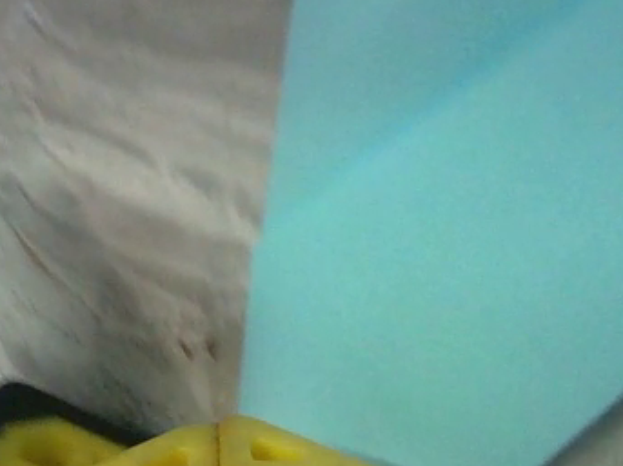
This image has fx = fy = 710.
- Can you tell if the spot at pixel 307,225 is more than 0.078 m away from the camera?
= Yes.
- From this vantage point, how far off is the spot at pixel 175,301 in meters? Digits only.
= 0.144
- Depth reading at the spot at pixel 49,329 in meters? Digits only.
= 0.175
